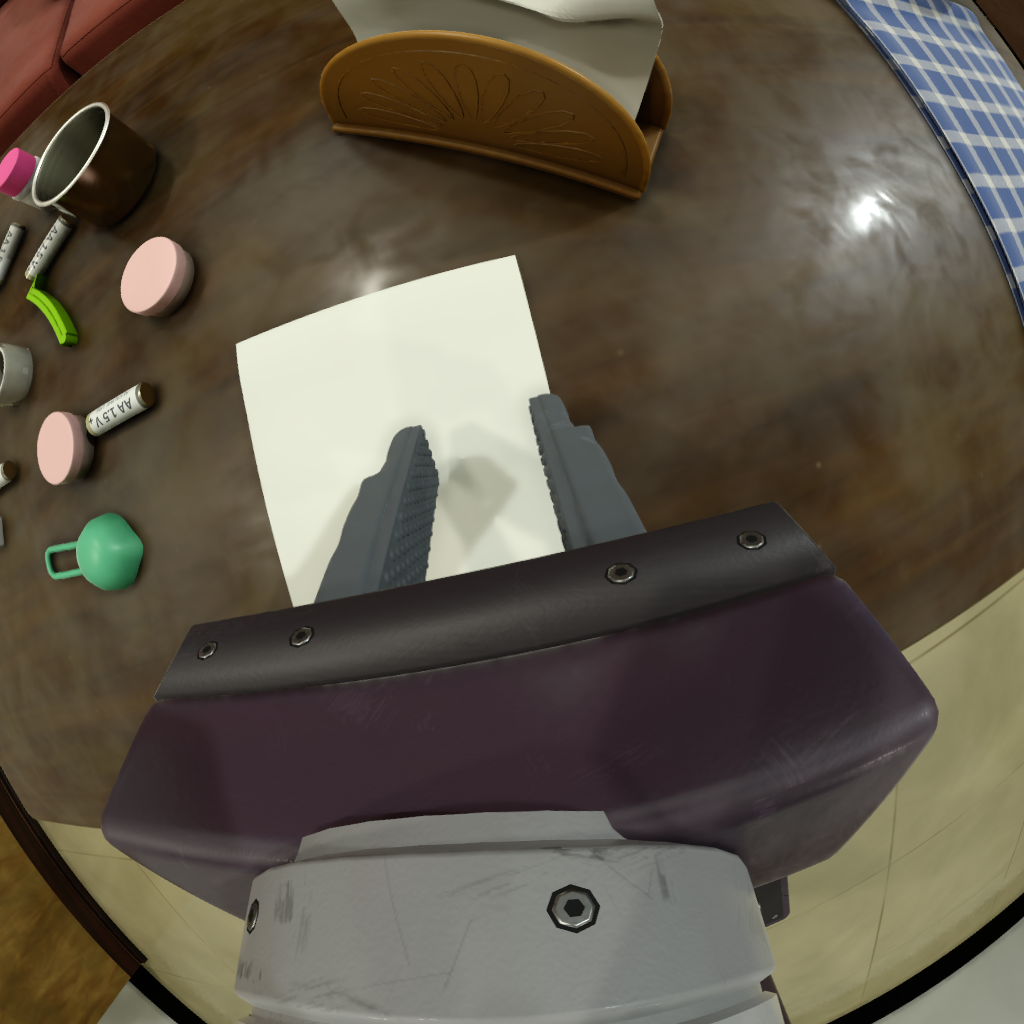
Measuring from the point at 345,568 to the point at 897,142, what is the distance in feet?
1.214

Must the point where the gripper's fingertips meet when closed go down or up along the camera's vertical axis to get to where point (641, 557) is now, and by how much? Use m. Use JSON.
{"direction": "down", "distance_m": 0.034}

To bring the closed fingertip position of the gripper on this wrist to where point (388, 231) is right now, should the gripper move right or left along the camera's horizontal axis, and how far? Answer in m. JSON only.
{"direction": "left", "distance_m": 0.046}

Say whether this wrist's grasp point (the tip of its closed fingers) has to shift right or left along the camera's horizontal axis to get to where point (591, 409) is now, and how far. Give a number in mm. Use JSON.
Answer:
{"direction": "right", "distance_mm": 45}

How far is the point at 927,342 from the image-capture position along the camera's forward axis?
192 mm

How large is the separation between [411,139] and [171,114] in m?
0.187

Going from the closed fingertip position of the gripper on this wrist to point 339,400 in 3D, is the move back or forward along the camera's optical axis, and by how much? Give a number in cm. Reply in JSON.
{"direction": "forward", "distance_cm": 2.4}

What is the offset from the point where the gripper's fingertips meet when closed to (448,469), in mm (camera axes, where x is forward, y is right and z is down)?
(25, -16, 9)

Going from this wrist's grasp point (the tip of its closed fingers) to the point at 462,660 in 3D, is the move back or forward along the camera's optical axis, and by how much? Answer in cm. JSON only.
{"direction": "back", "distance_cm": 12.1}

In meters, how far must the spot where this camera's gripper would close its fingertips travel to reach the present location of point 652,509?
0.080

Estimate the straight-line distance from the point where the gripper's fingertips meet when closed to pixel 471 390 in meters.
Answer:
0.033

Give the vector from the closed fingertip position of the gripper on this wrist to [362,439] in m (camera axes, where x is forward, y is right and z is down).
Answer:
(0.025, -0.054, -0.005)

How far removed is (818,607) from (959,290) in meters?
0.298

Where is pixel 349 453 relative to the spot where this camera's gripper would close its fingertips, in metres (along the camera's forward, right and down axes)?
(0.026, -0.060, 0.001)

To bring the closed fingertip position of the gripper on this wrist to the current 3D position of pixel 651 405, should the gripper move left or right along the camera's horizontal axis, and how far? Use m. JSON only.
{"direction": "right", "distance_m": 0.071}

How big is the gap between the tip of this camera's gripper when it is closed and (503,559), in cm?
5.6

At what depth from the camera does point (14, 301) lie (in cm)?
20.8

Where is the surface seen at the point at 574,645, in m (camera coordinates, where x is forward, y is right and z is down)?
(0.060, 0.008, 0.017)

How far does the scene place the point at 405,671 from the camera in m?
0.062

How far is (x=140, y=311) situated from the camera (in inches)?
7.37
